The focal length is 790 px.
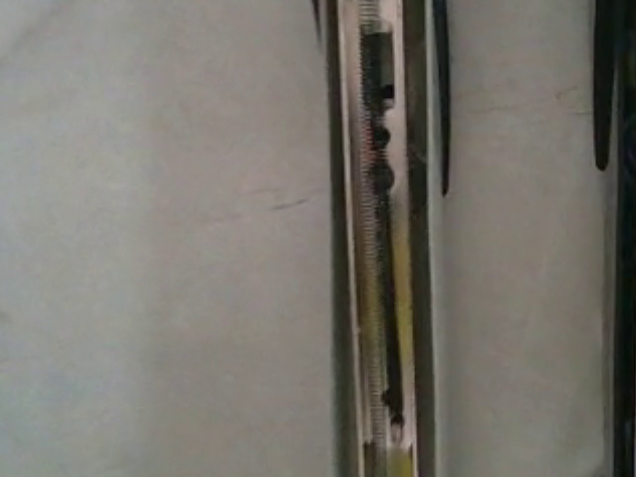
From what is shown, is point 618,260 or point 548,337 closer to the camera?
point 618,260

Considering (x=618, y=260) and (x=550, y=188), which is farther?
(x=550, y=188)

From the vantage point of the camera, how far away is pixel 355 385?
16.2cm

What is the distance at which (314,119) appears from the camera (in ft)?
0.621

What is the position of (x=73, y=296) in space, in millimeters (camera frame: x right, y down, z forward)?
(-62, 15, 208)

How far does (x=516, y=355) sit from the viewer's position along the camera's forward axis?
17.9 cm

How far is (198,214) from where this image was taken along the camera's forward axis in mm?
198

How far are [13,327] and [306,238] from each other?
0.274 ft

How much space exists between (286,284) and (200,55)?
0.196 ft

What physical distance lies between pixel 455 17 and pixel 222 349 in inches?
3.83

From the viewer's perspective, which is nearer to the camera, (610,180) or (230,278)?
(610,180)

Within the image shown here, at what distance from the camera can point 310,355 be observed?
19.2 cm

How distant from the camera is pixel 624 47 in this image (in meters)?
0.147

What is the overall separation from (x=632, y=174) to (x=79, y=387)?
0.146 meters

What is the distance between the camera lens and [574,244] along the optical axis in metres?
0.175

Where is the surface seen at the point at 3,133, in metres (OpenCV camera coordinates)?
(-0.081, -0.027, 0.211)

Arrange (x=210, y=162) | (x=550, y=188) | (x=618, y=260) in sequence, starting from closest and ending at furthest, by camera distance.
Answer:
(x=618, y=260) < (x=550, y=188) < (x=210, y=162)

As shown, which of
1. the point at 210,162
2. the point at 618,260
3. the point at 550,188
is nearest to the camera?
the point at 618,260

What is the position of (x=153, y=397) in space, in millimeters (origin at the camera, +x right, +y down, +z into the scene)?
(-41, 40, 204)

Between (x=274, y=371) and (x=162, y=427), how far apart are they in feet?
0.111

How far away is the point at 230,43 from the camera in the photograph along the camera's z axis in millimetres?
194

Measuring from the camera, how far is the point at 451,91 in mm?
180

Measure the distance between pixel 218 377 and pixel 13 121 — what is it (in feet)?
0.278
